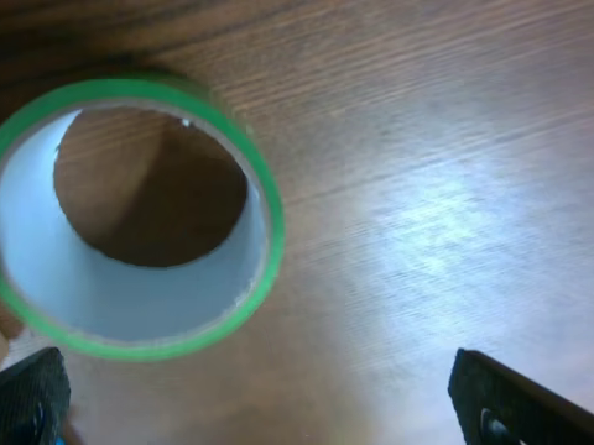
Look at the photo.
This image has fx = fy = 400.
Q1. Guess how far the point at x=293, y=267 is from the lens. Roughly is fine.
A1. 0.19 metres.

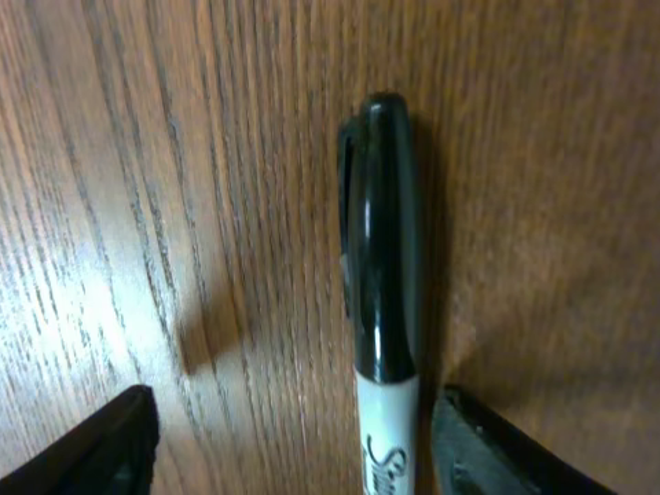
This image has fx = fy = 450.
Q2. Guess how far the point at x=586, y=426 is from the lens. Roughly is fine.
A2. 0.10 metres.

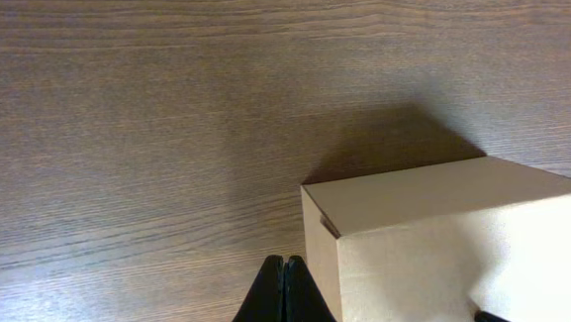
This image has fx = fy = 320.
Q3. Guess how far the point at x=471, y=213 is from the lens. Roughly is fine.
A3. 0.21 metres.

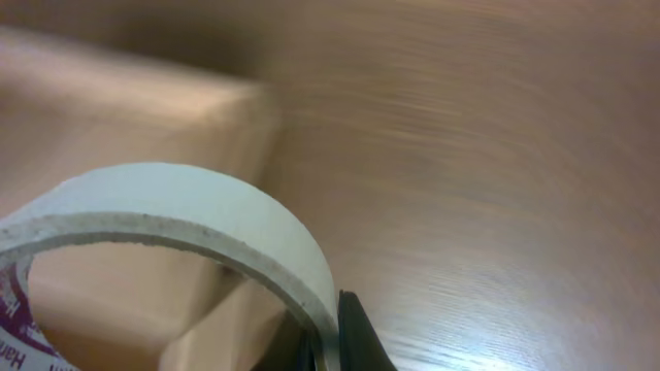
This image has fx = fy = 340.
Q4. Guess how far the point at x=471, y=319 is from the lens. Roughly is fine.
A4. 0.25 metres.

